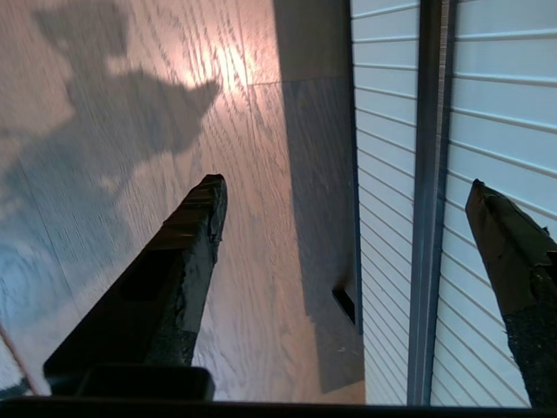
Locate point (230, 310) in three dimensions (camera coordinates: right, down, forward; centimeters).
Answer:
(-7.2, 15.4, 57.2)

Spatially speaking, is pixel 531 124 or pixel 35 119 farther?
pixel 35 119

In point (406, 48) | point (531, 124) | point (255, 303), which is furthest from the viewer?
point (255, 303)

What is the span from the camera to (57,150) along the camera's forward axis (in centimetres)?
43.9

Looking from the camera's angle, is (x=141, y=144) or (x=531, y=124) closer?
(x=531, y=124)

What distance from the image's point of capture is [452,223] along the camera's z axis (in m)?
0.261

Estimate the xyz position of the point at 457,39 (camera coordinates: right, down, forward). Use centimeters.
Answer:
(10.9, -10.3, 21.6)

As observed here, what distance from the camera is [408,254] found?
330 millimetres

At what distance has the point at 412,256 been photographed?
29.9cm

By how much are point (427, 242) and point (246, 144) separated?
0.930ft

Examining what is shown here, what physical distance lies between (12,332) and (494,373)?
0.544m

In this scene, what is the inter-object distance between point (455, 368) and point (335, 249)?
301 millimetres

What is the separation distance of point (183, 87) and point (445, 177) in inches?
12.62

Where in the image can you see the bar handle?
(427, 173)

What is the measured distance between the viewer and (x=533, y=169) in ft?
0.611

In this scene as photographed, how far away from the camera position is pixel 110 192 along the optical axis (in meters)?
0.468

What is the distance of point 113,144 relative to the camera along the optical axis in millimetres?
450

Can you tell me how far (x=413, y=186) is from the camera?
30.0 cm
